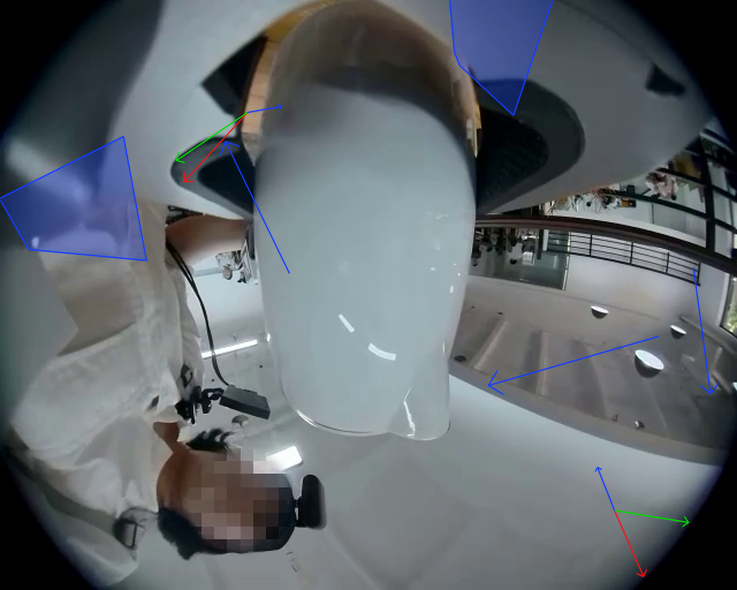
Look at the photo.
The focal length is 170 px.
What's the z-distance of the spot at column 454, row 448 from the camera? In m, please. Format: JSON {"estimate_m": 1.37}
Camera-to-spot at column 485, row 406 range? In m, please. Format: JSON {"estimate_m": 1.09}
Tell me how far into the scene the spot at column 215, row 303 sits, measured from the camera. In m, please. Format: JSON {"estimate_m": 3.43}
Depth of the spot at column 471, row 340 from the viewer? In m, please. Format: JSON {"estimate_m": 4.43}
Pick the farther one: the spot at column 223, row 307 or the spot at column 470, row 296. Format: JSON {"estimate": "spot at column 470, row 296"}
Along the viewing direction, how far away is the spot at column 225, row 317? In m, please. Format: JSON {"estimate_m": 3.63}
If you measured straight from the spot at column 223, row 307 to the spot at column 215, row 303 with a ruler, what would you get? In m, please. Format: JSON {"estimate_m": 0.22}
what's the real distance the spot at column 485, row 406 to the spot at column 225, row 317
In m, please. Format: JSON {"estimate_m": 5.17}
